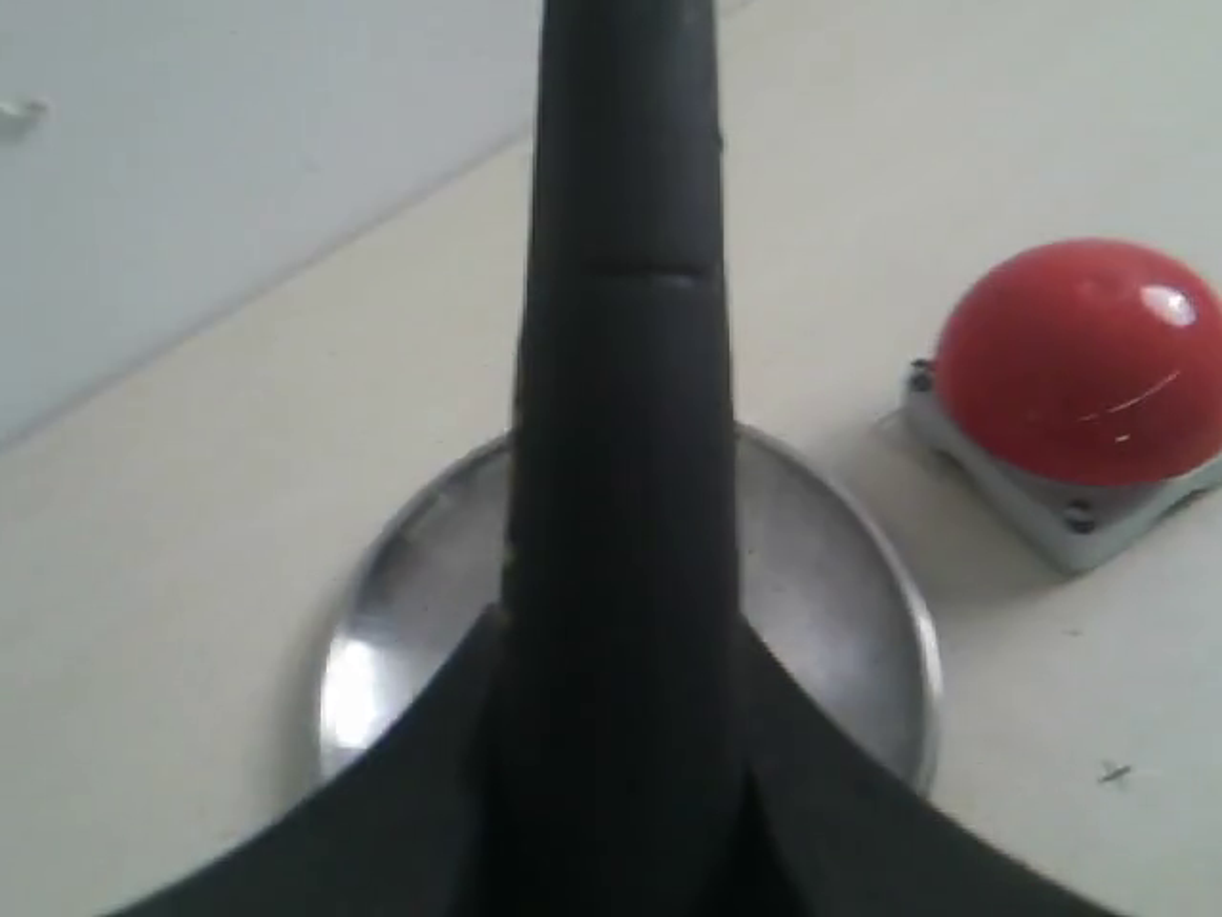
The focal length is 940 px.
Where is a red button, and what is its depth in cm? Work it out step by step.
Position in the image: (1079, 358)
Opposite edges: (1078, 241), (1078, 482)
Size in pixels = 482 - 241 = 241 px
Physical size ~ 7.6 cm
Distance from the camera = focal length * physical size / size in pixels = 940 * 7.6 / 241 = 29.6 cm
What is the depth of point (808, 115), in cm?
47.5
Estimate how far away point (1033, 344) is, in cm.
28.8
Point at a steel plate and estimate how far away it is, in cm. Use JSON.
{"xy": [833, 602], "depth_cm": 31.5}
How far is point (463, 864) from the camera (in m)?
0.06
